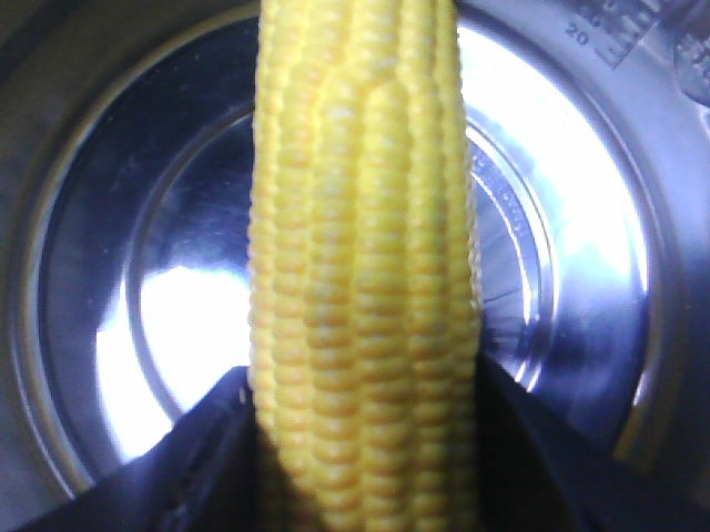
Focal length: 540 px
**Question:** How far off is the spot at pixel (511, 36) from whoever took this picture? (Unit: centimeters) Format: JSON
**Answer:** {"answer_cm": 15.0}

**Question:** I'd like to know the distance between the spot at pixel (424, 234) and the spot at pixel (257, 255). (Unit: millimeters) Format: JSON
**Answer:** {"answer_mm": 29}

